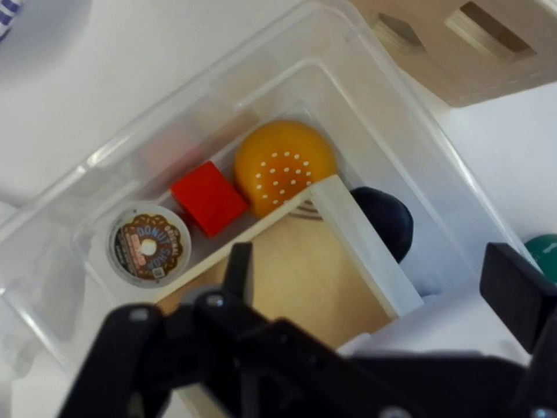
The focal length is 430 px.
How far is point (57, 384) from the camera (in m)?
0.304
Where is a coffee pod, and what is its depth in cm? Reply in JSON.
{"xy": [149, 245], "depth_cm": 24.1}
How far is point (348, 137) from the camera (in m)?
0.285
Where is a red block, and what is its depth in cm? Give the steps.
Position in the image: (209, 198)
Opposite edges: (187, 173), (230, 222)
Apparent span = sqrt((230 - 187)**2 + (222 - 173)**2) = 65 px
Real span ~ 3.9 cm
Depth = focal length * real span / apparent span = 430 * 3.9 / 65 = 25.8 cm
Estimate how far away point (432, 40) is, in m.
0.233
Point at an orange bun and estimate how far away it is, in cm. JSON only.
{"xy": [285, 165], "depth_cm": 26.9}
